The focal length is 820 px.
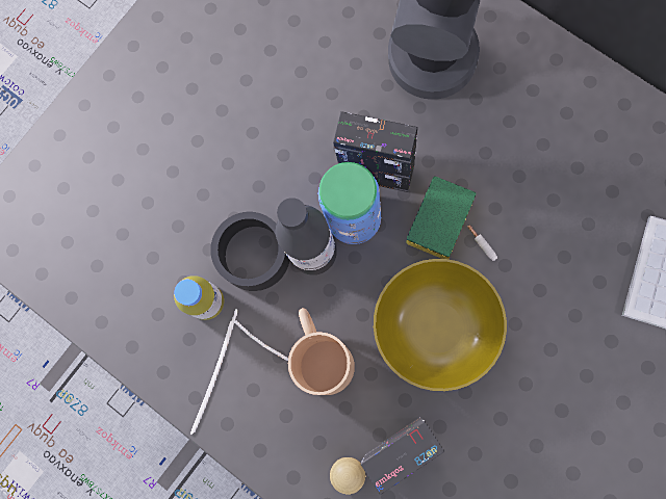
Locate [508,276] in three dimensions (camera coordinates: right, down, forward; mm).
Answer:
(221, 33, 1030)

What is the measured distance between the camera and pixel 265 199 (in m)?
1.07

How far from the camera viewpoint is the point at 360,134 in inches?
36.09

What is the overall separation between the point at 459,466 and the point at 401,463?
18.4 centimetres

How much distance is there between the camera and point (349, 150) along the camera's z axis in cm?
93.3

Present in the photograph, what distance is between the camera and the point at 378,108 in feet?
3.55

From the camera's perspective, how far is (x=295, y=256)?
3.004 feet

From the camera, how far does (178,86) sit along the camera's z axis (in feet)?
3.64

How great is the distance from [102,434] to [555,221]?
49.60 inches

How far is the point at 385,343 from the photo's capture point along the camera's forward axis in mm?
994

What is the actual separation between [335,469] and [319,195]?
32.6 cm

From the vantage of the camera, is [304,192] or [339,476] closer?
[339,476]

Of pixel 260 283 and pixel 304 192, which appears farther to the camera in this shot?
pixel 304 192

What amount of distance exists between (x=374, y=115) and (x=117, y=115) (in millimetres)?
348

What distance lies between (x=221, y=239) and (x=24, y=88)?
49.98 inches

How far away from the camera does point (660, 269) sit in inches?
39.54

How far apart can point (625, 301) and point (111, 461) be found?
1292 millimetres

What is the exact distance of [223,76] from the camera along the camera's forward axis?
1.11m

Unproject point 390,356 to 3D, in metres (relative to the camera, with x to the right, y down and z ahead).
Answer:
(0.070, 0.129, 0.989)

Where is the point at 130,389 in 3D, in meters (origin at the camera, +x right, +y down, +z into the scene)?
(-0.258, 0.178, 1.040)
